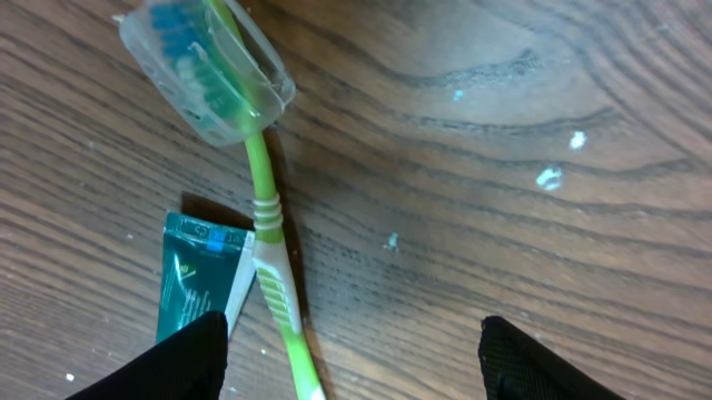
Suppose the picture is rotated 270 degrees counterclockwise. Is the teal printed toothpaste tube then in the top or bottom half?
Answer: Top
Of the left or right border of the picture, which does the teal printed toothpaste tube sit away from?
Answer: Right
